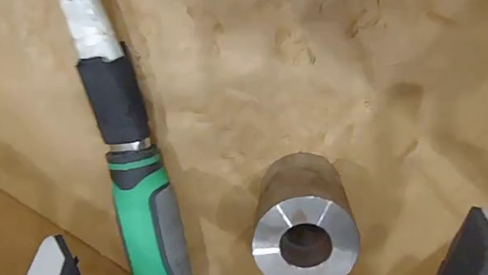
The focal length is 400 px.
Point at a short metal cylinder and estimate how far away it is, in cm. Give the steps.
Position in the image: (307, 236)
Opposite edges: (256, 214), (357, 230)
Span in pixels = √((357 − 256)² + (230 − 214)²) = 102 px
True span ≈ 3.5 cm
Distance from the camera = focal length × true span ÷ span in pixels = 400 × 3.5 ÷ 102 = 13.7 cm
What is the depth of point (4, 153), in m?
0.18
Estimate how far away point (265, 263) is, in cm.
14.1
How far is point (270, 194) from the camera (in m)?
0.15
